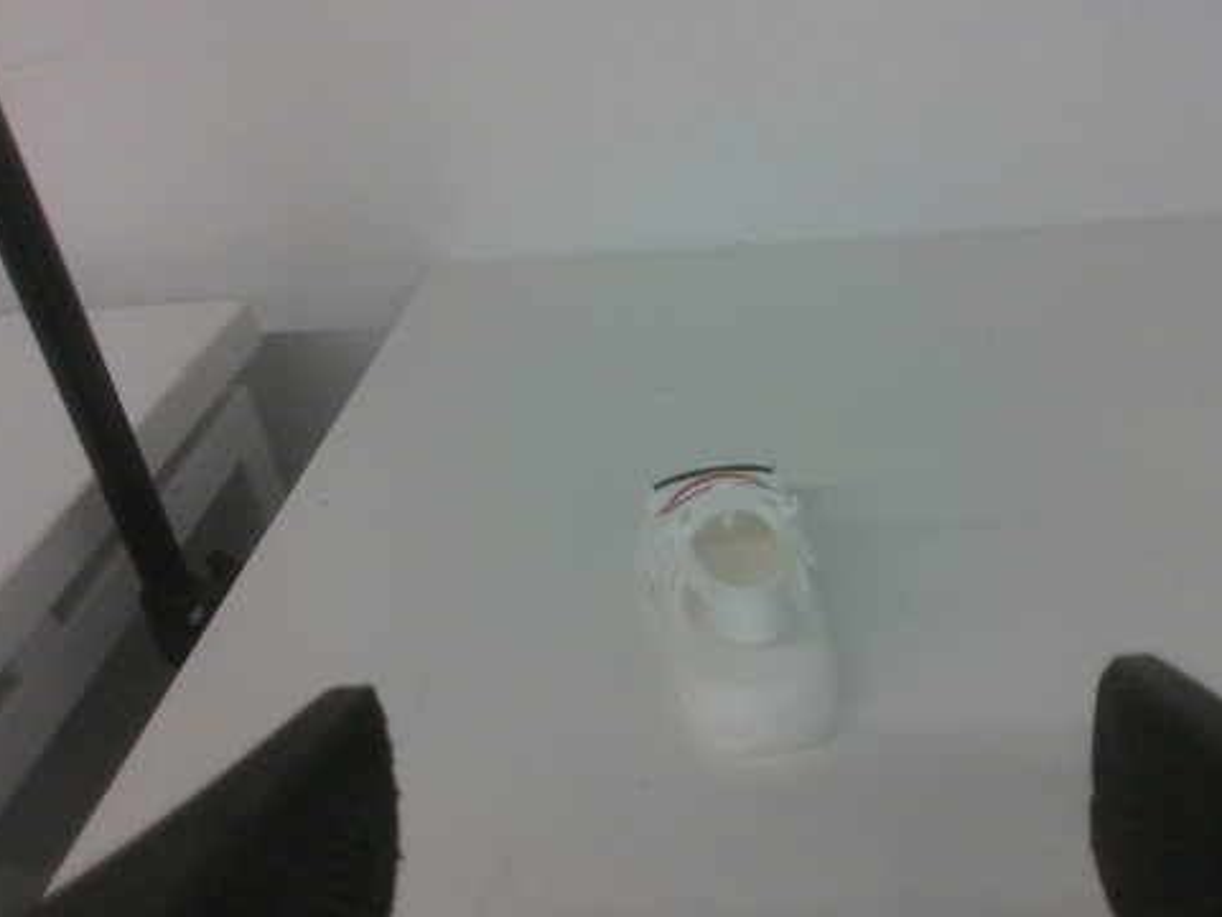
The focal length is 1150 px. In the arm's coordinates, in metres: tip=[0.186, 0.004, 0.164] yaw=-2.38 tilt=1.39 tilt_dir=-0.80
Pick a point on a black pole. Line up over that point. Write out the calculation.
Black pole: pixel (67, 360)
Going straight down, the gripper lands: below the picture
Gap right in the picture ≈ -0.251 m
Gap up in the picture ≈ 0.304 m
Picture right, in the arm's axes = (cos(yaw), sin(yaw)) = (cos(-2.38), sin(-2.38)) = (-0.724, -0.690)
Picture up, in the arm's axes = (-sin(yaw), cos(yaw)) = (0.690, -0.724)
Move = gap right · picture right + gap up · picture up = -0.251 · (-0.724, -0.690) + 0.304 · (0.690, -0.724) = (0.391, -0.047) m
New position = tip + move = (0.186, 0.004) + (0.391, -0.047) = (0.577, -0.043) m
Length of the move = √(0.391² + (-0.047)²) = 0.394 m
Lined up before moving (within 0.02 m)? 0.394 ≥ 0.02, so no
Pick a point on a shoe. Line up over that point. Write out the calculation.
Shoe: pixel (739, 612)
Going straight down, the gripper lands: below the picture
Gap right in the picture ≈ -0.004 m
Gap up in the picture ≈ 0.167 m
Picture right, in the arm's axes = (cos(yaw), sin(yaw)) = (cos(-2.38), sin(-2.38)) = (-0.724, -0.690)
Picture up, in the arm's axes = (-sin(yaw), cos(yaw)) = (0.690, -0.724)
Move = gap right · picture right + gap up · picture up = -0.004 · (-0.724, -0.690) + 0.167 · (0.690, -0.724) = (0.118, -0.118) m
New position = tip + move = (0.186, 0.004) + (0.118, -0.118) = (0.304, -0.114) m
Length of the move = √(0.118² + (-0.118)²) = 0.167 m
Lined up before moving (within 0.02 m)? 0.167 ≥ 0.02, so no
